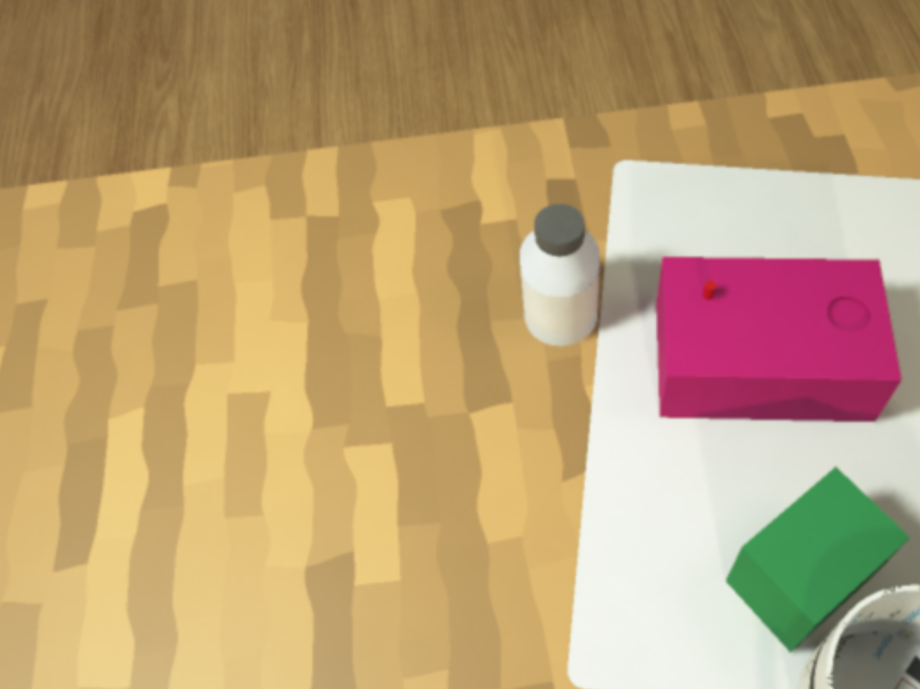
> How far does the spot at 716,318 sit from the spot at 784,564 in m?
0.154 metres
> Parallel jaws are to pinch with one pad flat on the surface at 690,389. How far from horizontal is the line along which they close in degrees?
0 deg
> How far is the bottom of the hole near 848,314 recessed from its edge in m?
0.004 metres
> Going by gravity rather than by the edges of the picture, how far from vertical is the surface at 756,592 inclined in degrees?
0 deg
